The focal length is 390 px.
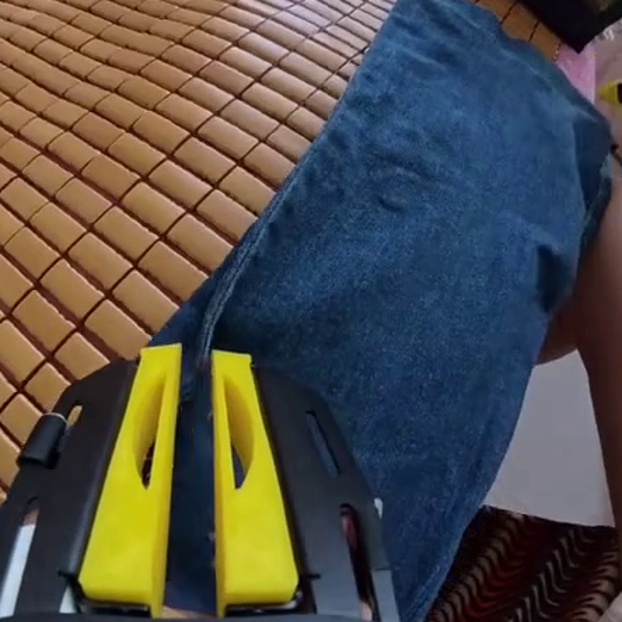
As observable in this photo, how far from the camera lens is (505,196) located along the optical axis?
29.2 centimetres

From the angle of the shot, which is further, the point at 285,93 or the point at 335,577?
the point at 285,93

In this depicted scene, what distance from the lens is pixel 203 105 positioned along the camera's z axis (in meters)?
0.272

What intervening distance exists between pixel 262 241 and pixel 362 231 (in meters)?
0.062

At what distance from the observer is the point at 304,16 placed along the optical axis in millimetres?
333

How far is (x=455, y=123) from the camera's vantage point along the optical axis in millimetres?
301

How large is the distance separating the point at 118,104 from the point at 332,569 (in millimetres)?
322

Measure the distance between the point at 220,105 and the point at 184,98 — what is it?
29 mm

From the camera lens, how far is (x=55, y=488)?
0.062 m

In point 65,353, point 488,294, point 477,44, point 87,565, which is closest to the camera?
point 87,565

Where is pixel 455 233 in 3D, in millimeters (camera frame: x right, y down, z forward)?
(99, -52, 264)

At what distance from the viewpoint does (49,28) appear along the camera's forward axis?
275mm

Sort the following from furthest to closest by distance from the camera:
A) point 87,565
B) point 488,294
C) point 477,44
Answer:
point 477,44, point 488,294, point 87,565

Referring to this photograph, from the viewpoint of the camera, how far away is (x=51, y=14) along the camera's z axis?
28.2cm

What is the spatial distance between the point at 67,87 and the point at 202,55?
116 mm

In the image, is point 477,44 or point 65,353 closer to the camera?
point 65,353

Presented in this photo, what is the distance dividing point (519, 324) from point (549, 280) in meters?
0.055

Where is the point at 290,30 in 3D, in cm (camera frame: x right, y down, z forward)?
(-0.3, -25.8, 32.0)

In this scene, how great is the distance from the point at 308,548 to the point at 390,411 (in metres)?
0.155

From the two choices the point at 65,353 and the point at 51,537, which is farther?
the point at 65,353

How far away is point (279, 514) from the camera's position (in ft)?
0.234

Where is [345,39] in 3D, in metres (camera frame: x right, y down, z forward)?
(0.046, -0.250, 0.329)

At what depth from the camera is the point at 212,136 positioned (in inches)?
10.37
